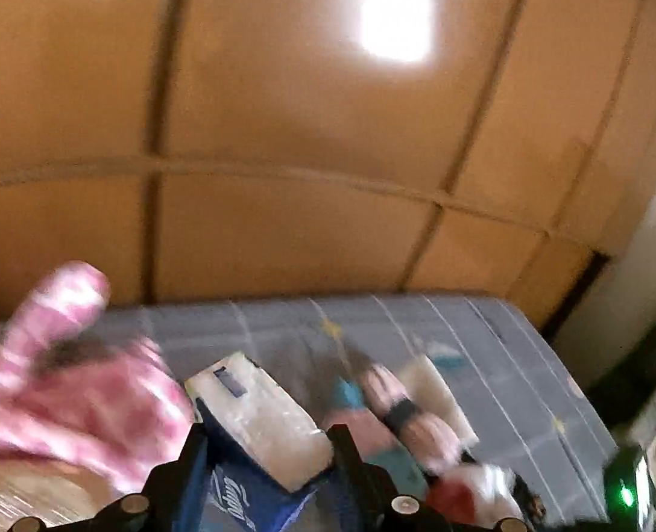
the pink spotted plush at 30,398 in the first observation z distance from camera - 144mm.
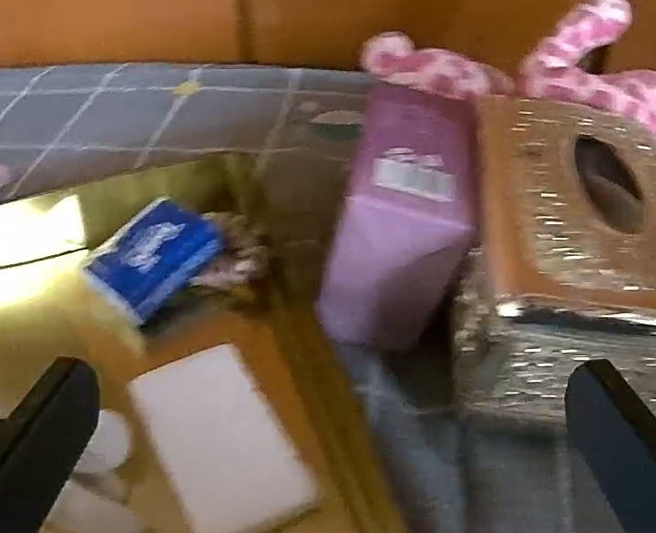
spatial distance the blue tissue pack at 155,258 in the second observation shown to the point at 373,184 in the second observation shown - 137mm.
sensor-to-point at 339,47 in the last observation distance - 564mm.
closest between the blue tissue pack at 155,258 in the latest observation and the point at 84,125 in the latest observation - The blue tissue pack at 155,258 in the latest observation.
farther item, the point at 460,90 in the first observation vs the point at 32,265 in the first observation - The point at 460,90 in the first observation.
